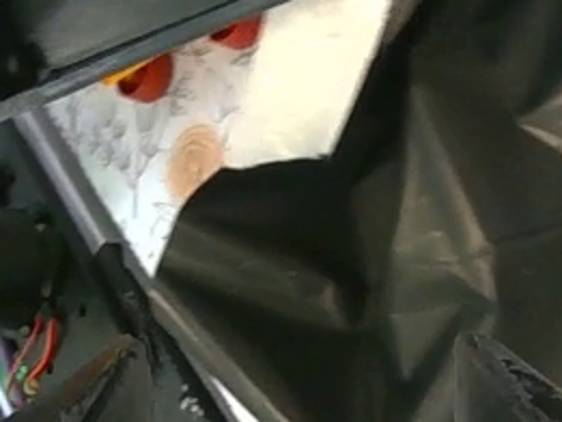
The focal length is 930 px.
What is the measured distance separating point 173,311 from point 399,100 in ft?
0.311

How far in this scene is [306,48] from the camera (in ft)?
0.698

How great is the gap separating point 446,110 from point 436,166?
0.014m

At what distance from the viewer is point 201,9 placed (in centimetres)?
19.6

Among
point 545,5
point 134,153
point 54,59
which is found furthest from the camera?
point 134,153

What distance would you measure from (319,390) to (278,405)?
0.013m

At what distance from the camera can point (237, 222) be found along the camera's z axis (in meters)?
0.273

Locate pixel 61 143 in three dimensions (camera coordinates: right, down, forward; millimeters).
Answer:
(-115, -35, 492)

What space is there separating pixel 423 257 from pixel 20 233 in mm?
270

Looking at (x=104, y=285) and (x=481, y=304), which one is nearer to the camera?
(x=481, y=304)

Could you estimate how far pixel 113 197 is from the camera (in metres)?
0.455

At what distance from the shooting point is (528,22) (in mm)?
229

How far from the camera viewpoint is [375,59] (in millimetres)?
222

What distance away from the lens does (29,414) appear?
0.108 meters

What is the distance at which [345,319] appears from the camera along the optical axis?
28.1 centimetres

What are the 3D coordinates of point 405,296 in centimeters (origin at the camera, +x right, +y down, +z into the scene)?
(3.3, 2.3, 24.9)

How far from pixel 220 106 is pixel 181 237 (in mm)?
138

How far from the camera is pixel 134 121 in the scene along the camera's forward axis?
446 millimetres

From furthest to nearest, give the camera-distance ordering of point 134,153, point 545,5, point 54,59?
point 134,153
point 545,5
point 54,59

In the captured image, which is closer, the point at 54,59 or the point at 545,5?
the point at 54,59

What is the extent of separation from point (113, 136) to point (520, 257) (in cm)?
27.5

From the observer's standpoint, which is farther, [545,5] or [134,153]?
[134,153]

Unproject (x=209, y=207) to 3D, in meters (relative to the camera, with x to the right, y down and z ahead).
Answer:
(-0.020, -0.001, 0.270)
